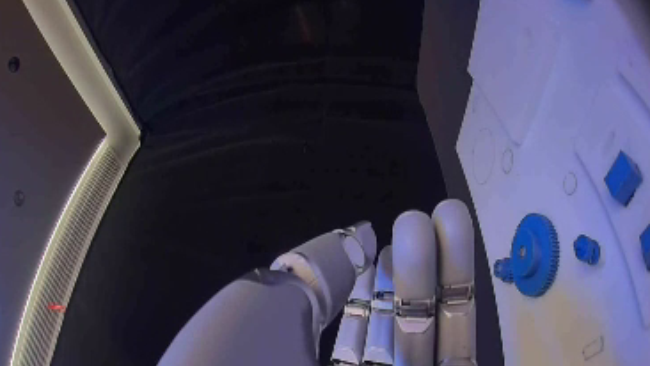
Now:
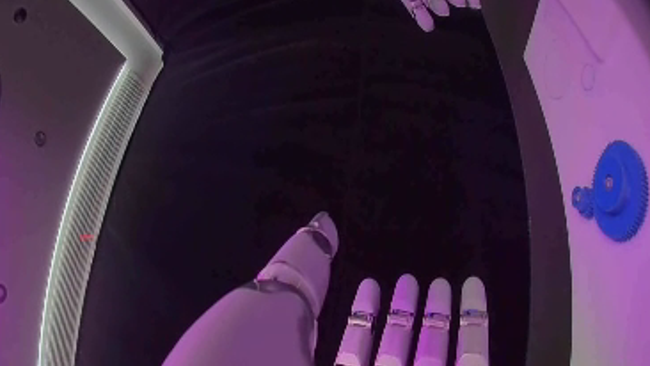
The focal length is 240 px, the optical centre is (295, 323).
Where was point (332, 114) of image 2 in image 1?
[293, 205]
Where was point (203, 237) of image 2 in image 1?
[172, 319]
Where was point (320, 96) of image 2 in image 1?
[282, 188]
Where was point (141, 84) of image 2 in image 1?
[118, 161]
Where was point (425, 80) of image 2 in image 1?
[375, 169]
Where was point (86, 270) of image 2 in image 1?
[52, 342]
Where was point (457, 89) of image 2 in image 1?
[404, 174]
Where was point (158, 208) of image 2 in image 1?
[129, 287]
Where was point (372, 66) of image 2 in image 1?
[328, 159]
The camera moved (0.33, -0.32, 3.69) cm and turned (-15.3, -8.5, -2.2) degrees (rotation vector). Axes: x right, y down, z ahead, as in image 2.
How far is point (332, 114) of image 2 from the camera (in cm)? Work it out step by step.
In image 1: (293, 205)
Lens distortion: too large to triangulate
Depth by eye ~ 63.0 cm
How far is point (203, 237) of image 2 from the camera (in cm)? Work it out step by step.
In image 1: (172, 319)
Lens distortion: too large to triangulate
Depth by eye ~ 75.4 cm
